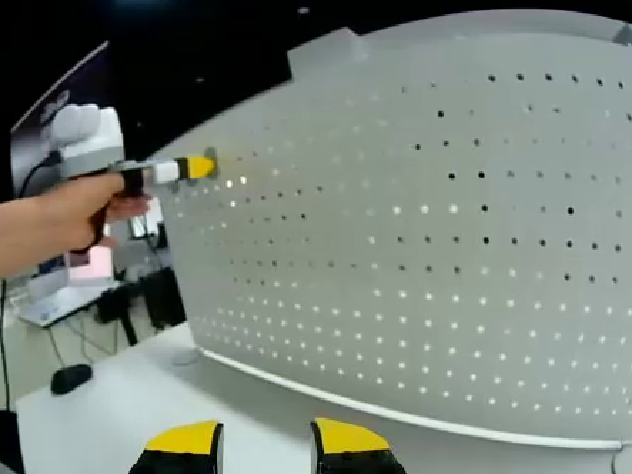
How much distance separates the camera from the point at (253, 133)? Approx. 327 millimetres
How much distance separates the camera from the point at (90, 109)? Approx. 211 millimetres
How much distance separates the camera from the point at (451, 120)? Approx. 215 millimetres
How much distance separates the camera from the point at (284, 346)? Approx. 370 millimetres
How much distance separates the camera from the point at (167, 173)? Approx. 292 millimetres
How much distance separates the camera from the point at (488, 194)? Approx. 212 millimetres
